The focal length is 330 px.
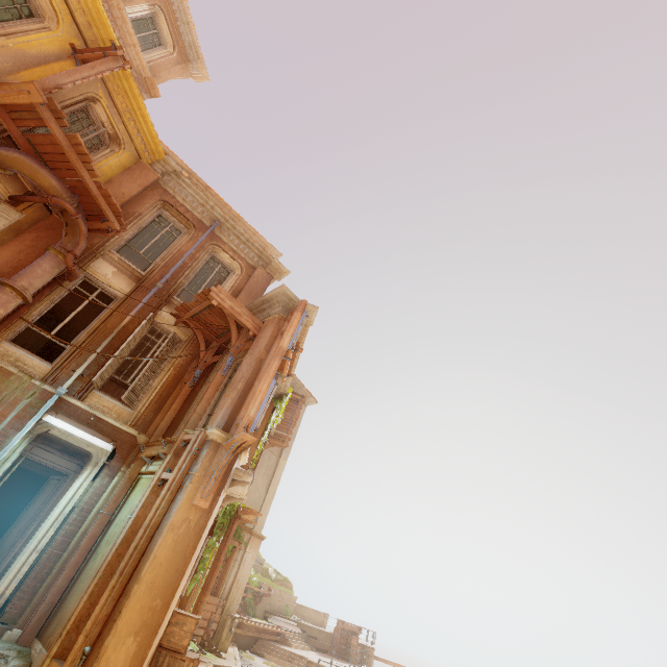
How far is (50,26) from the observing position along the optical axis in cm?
866

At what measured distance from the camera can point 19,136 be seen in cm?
800

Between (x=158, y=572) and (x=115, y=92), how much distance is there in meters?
13.0

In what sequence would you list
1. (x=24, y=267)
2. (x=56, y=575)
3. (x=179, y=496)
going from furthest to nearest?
(x=24, y=267), (x=56, y=575), (x=179, y=496)

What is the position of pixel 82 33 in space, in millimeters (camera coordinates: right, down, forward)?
(-6993, -8360, 9305)

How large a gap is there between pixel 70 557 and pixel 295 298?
8.03 m

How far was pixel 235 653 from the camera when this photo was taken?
1471 cm

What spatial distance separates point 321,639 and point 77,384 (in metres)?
27.8

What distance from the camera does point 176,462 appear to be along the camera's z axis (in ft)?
24.0

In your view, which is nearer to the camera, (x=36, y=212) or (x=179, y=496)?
(x=179, y=496)

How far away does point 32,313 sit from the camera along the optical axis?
8.65 m

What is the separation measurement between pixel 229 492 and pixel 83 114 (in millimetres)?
12056

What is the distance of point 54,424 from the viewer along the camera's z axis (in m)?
7.87

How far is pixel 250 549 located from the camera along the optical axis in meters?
16.7

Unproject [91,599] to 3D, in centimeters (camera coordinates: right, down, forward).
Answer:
(-414, 455, 570)

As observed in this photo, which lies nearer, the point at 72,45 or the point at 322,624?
the point at 72,45

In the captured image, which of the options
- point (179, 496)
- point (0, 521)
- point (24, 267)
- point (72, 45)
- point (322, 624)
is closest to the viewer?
point (179, 496)

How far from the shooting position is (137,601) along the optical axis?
17.9 ft

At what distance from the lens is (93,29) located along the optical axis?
9.44 m

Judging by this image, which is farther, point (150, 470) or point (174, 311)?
point (174, 311)

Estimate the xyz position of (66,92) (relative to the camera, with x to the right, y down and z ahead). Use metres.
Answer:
(-7.35, -6.64, 9.17)

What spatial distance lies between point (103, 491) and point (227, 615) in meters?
11.2

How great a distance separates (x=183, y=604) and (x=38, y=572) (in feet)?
14.2
